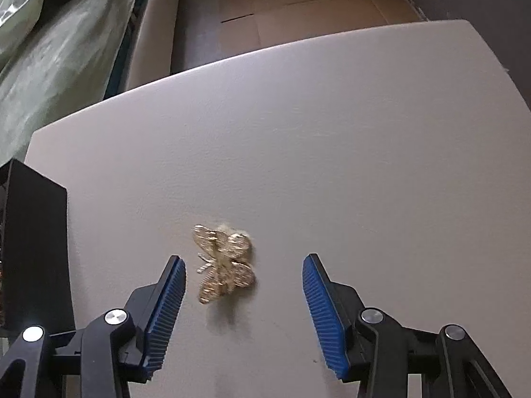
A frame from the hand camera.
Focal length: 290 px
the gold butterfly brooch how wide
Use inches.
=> 1.1 inches
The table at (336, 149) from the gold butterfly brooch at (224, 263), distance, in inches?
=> 3.5 inches
